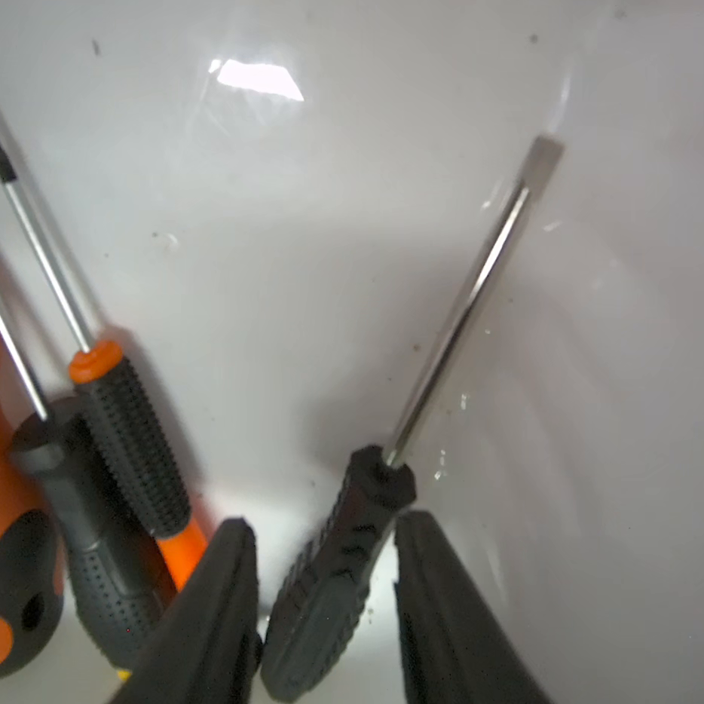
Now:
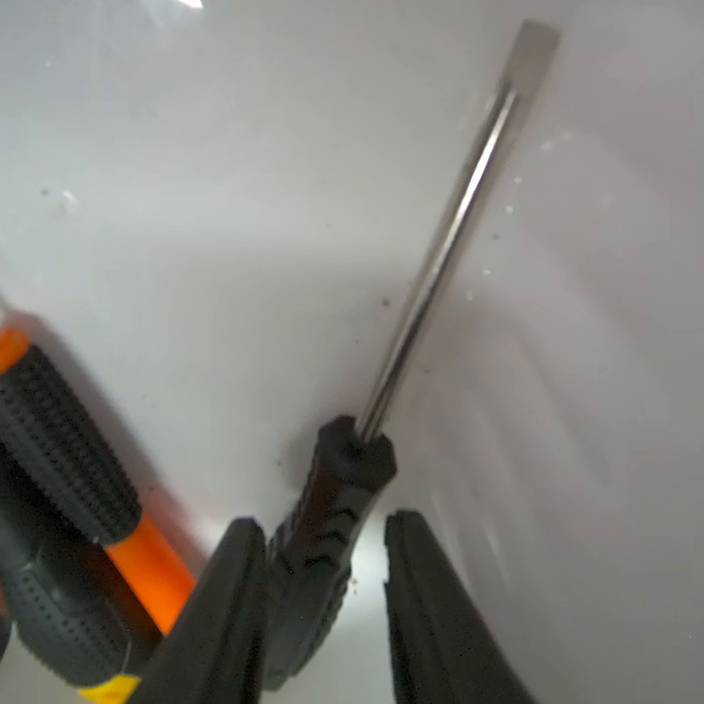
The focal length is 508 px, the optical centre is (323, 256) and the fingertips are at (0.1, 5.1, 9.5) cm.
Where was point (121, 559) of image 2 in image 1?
[170, 553]
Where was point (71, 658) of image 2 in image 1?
[117, 638]
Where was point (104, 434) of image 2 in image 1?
[168, 439]
